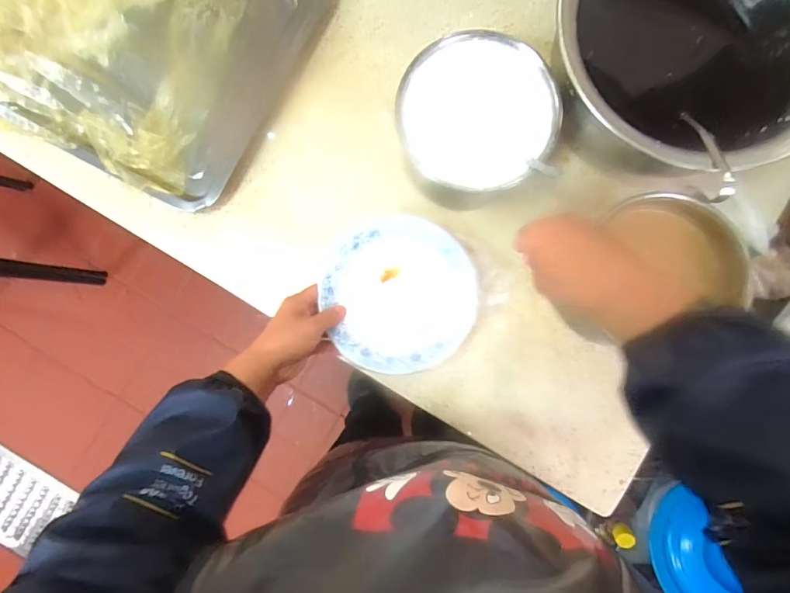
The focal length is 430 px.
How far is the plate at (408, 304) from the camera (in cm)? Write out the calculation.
Endpoints: (318, 291), (480, 291)
Physical size ≈ 17.6 cm
Size in pixels = 480 − 318 = 162 px
Distance from the camera = focal length × physical size ÷ size in pixels = 430 × 17.6 ÷ 162 = 46.7 cm
